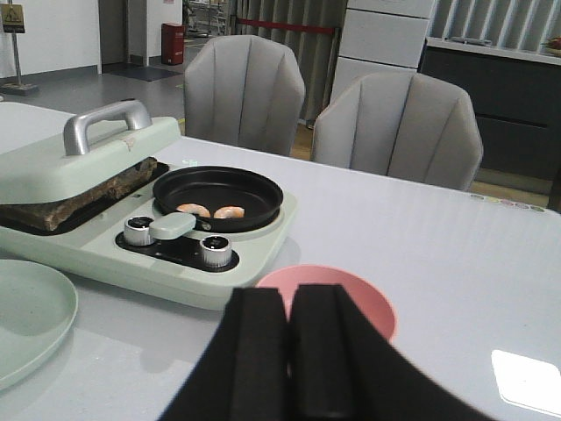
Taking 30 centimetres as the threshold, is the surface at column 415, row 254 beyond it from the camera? yes
